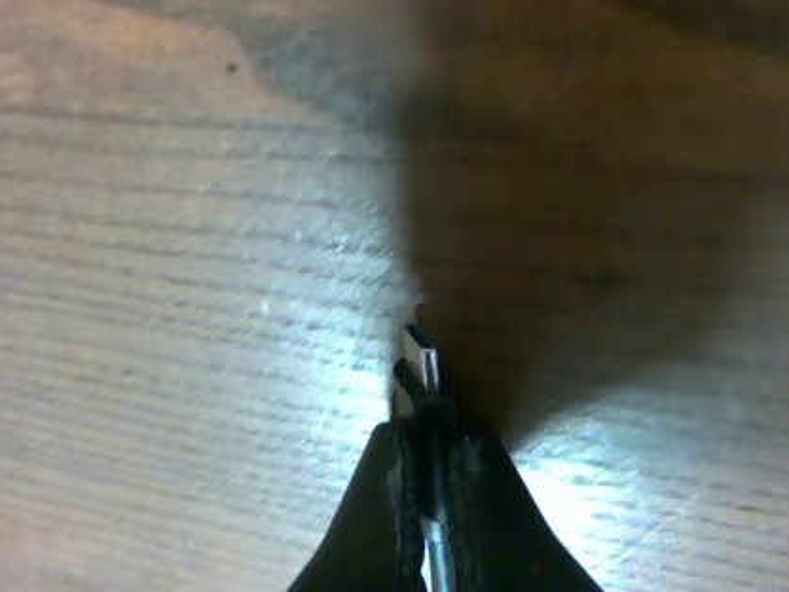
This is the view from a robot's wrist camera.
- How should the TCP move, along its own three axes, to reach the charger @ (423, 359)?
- Right: 0.00 metres / up: 0.02 metres / forward: 0.00 metres
